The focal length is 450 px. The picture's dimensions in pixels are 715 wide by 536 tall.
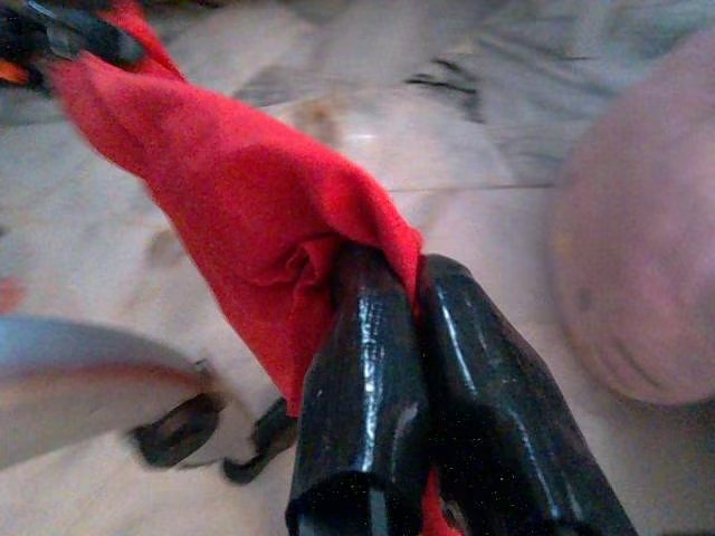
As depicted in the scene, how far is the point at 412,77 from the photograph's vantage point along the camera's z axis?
3.259 feet

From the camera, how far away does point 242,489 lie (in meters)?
0.737

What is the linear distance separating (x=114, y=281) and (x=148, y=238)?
0.110 m

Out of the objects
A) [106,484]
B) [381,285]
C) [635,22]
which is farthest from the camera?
[635,22]

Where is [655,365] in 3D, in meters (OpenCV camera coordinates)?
(0.351, 0.119, 0.529)

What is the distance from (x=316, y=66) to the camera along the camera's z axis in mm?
1056

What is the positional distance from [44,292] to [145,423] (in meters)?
0.735

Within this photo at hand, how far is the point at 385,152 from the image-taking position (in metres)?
0.934

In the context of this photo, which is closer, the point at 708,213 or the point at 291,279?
the point at 291,279

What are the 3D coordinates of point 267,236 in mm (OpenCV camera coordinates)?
(-19, -6, 96)

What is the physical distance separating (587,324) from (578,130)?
43.9 cm

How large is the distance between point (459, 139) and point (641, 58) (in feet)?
1.317

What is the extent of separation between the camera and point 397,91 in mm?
986

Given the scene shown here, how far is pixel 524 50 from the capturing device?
0.968 meters

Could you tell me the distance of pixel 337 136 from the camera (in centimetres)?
96.8

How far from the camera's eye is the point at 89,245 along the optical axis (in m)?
0.966

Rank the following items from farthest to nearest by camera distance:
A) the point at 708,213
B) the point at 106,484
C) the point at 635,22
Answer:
1. the point at 635,22
2. the point at 106,484
3. the point at 708,213

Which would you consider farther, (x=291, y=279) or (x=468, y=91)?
(x=468, y=91)

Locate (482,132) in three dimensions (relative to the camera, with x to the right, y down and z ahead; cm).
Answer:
(25.4, -26.8, 91.5)

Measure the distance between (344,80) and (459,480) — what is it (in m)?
1.062

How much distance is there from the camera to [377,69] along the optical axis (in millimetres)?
1019

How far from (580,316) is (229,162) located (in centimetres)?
66.8

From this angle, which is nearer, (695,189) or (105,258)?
(695,189)
